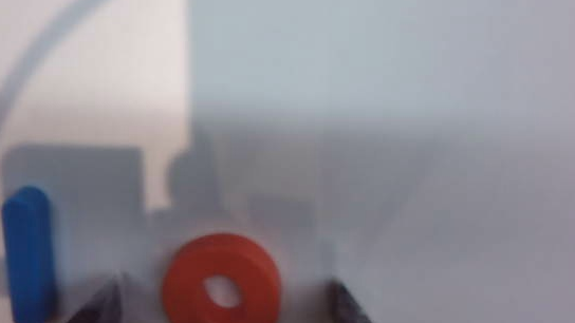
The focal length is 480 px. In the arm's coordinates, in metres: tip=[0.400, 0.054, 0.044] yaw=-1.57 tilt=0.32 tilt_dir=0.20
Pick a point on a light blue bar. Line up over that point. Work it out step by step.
Light blue bar: at (30, 257)
Going straight down, the gripper lands at: (228, 282)
Gap right in the image ≈ -0.041 m
Gap up in the image ≈ 0.004 m
Image right, in the arm's axes = (cos(yaw), sin(yaw)) = (cos(-1.57), sin(-1.57)) = (0.001, -1.000)
Image up, in the arm's axes = (-sin(yaw), cos(yaw)) = (1.000, 0.001)
Move = gap right × image right + gap up × image up = -0.041 × (0.001, -1.000) + 0.004 × (1.000, 0.001) = (0.004, 0.041) m
Target = tip + move = (0.400, 0.054) + (0.004, 0.041) = (0.404, 0.095) m
Length of the move = √(0.004² + 0.041²) = 0.041 m
Lined up already (within 0.02 m)? 0.041 ≥ 0.02, so no
